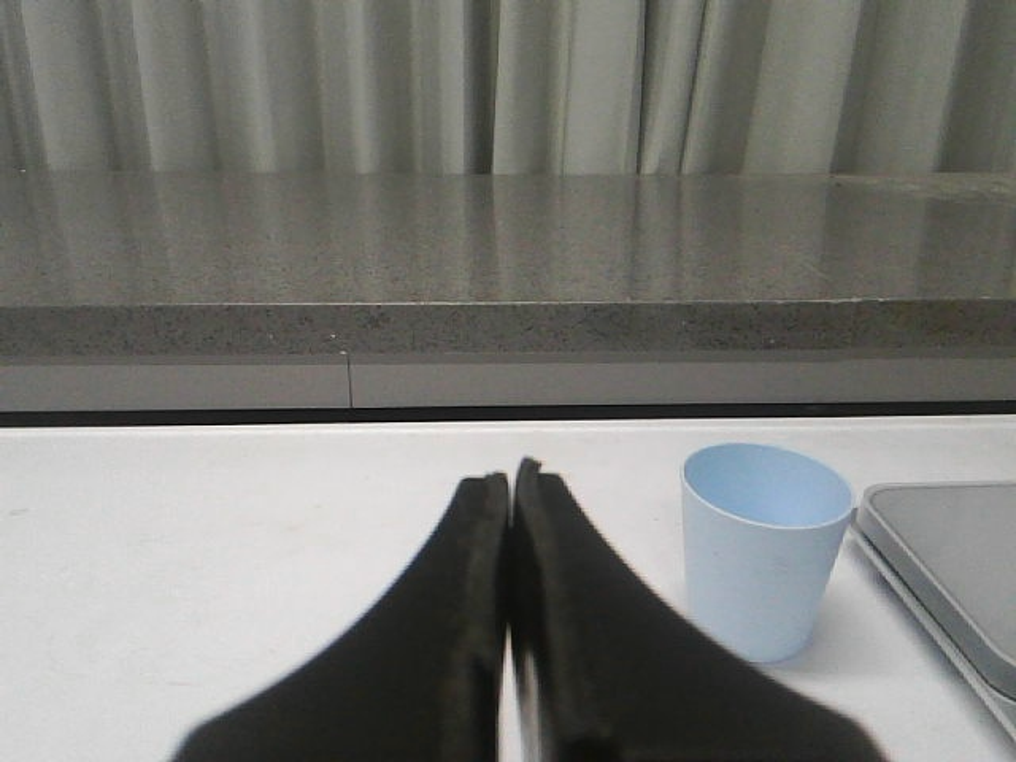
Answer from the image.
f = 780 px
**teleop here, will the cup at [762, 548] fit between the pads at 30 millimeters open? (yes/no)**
no

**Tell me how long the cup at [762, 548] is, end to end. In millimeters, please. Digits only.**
103

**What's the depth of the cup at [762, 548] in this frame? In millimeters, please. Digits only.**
339

